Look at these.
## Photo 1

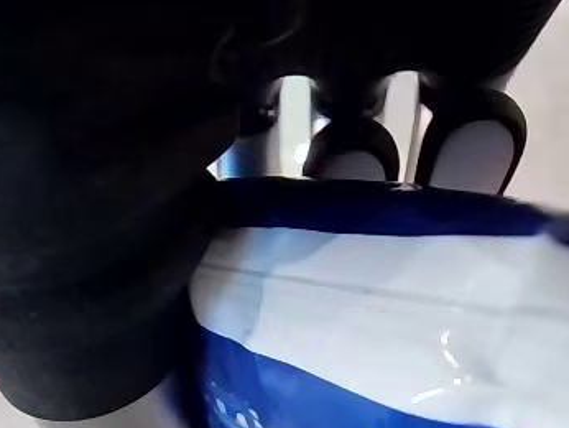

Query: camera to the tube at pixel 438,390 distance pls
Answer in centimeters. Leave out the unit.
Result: 5.5
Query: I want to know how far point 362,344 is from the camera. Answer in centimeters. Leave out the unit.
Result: 5.9
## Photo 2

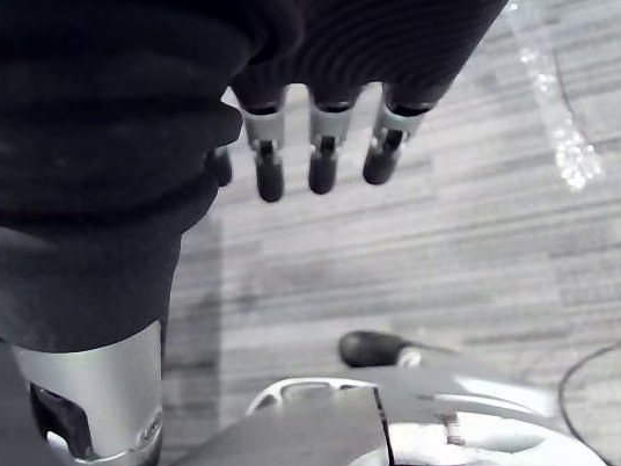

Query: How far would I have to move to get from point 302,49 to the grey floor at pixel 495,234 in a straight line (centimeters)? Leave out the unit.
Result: 54.9
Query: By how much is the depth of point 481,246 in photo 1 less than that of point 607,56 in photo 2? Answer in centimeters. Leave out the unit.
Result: 50.7
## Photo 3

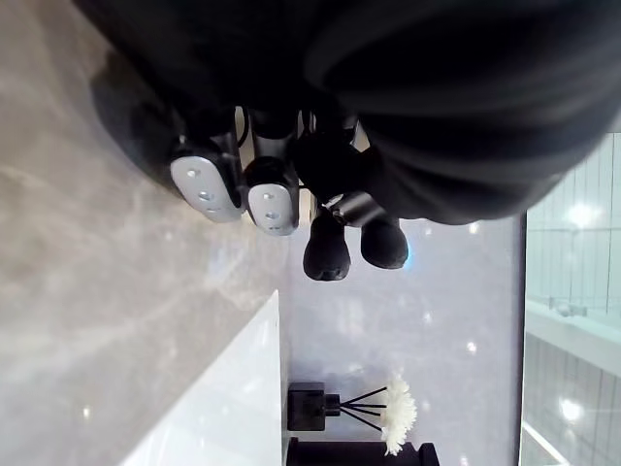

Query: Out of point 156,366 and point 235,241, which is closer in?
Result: point 156,366
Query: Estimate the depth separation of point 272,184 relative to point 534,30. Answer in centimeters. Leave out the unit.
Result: 5.6
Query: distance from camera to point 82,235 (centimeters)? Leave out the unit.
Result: 6.5
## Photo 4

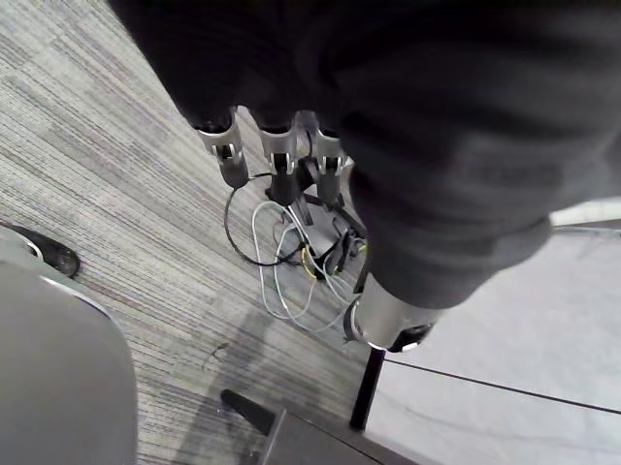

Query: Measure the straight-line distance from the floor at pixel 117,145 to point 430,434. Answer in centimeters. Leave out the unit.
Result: 88.2
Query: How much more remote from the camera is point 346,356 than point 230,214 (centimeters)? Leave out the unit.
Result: 17.7
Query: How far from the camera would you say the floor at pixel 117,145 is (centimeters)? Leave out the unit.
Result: 52.6
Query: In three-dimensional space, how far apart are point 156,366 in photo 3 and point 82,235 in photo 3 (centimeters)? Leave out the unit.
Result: 5.0
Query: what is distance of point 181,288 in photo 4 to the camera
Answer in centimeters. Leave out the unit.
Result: 56.6
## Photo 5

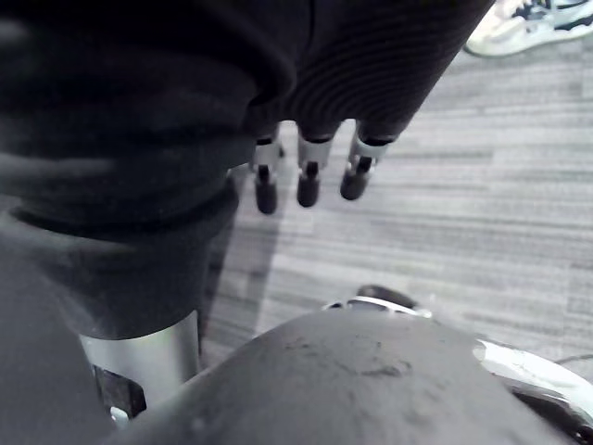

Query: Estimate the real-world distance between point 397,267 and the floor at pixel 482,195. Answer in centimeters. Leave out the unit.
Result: 19.9
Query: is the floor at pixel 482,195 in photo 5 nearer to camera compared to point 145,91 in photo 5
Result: no
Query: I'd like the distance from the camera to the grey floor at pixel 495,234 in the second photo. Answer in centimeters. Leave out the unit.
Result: 54.3
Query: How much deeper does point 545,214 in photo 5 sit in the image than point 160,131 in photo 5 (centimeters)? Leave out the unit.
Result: 41.7
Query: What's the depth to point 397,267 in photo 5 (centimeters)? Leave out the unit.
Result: 54.7
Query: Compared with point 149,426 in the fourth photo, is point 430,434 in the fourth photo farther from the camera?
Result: yes
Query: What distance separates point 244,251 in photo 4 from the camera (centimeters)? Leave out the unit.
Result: 66.2
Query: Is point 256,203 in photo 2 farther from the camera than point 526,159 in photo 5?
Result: yes
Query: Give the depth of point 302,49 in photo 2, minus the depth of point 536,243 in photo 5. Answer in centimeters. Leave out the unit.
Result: -39.1
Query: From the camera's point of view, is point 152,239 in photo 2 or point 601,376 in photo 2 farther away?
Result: point 601,376 in photo 2
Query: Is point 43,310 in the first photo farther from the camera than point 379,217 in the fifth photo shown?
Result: no
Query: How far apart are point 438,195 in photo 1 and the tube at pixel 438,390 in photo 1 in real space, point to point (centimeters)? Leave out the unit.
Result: 3.0
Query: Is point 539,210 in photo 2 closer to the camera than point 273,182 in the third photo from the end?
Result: no
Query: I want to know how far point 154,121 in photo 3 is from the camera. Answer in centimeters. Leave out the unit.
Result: 8.9
